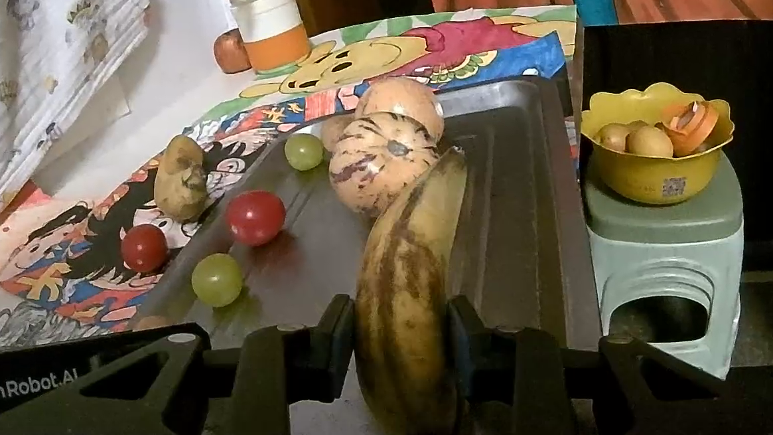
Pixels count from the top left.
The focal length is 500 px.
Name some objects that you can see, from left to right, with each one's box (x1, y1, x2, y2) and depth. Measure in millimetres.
- red cherry tomato: [121, 224, 169, 275]; 257 mm
- small brown potato: [154, 135, 207, 222]; 277 mm
- green grape: [191, 253, 244, 307]; 217 mm
- red cherry tomato: [226, 190, 285, 246]; 250 mm
- green grape: [285, 133, 324, 171]; 322 mm
- small brown potato: [320, 114, 356, 153]; 319 mm
- striped round melon: [329, 112, 439, 216]; 225 mm
- yellow bowl: [581, 83, 734, 205]; 561 mm
- green plastic stool: [585, 155, 744, 378]; 561 mm
- small brown potato: [598, 123, 632, 152]; 601 mm
- small brown potato: [627, 125, 673, 158]; 556 mm

